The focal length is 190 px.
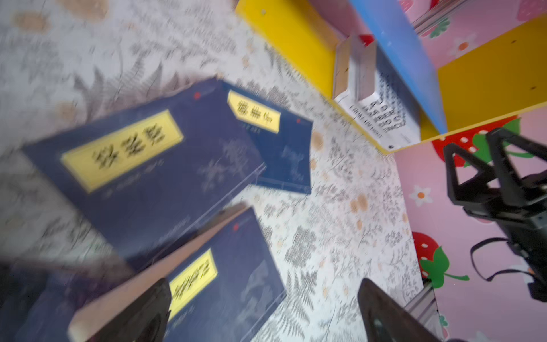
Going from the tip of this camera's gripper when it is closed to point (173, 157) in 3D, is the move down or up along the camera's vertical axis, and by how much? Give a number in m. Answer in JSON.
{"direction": "up", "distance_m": 0.072}

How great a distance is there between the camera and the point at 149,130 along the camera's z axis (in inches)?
7.15

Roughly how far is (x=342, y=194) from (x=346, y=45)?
1.110 feet

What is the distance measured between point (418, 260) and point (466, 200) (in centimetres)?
43.9

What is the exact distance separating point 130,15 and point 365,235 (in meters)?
0.52

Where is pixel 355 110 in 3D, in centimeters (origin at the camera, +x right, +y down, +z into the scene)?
(20.8, -15.0, 44.1)

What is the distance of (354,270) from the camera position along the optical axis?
0.38m

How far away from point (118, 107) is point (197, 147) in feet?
0.28

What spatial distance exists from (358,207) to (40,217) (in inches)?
18.69

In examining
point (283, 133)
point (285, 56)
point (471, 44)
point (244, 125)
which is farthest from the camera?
point (471, 44)

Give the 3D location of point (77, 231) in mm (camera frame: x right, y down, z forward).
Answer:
(-160, 41, 163)

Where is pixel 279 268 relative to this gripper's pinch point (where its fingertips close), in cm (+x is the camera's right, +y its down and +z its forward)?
(2.1, 6.9, 18.3)

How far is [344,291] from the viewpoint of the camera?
0.35m

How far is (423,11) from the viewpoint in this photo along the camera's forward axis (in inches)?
22.38

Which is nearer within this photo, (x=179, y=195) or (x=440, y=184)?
(x=179, y=195)

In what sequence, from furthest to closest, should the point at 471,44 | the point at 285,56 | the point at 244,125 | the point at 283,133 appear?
1. the point at 471,44
2. the point at 285,56
3. the point at 283,133
4. the point at 244,125

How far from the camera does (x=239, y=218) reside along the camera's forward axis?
9.21 inches

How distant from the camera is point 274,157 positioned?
29.4 cm

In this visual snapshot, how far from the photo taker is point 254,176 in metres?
0.26

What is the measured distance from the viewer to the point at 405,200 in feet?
2.09

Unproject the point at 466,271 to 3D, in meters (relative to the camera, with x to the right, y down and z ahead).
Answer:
(0.546, 0.232, 0.518)

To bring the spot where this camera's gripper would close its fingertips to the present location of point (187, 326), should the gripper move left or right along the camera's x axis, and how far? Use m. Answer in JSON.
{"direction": "left", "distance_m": 0.072}

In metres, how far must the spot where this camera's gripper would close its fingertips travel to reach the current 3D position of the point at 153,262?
0.13

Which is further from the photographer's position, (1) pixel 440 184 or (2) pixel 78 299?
(1) pixel 440 184

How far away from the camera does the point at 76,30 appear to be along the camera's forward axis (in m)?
0.19

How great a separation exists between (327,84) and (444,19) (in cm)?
48.0
